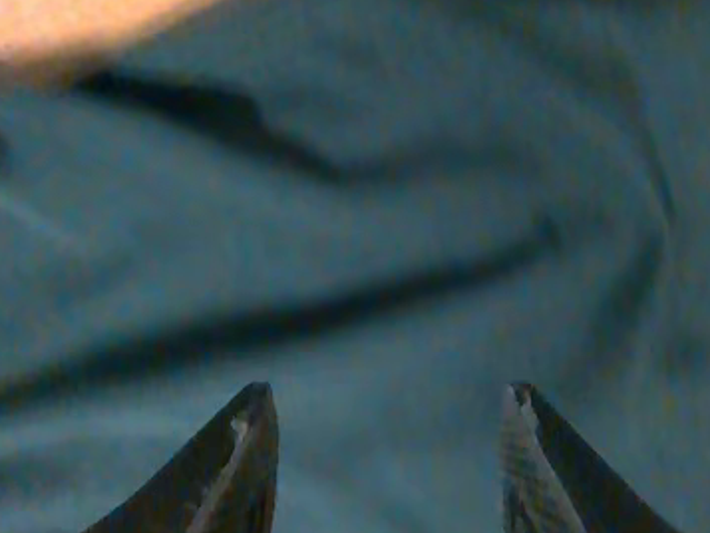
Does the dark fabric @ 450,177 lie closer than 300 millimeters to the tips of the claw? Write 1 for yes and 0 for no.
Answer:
1
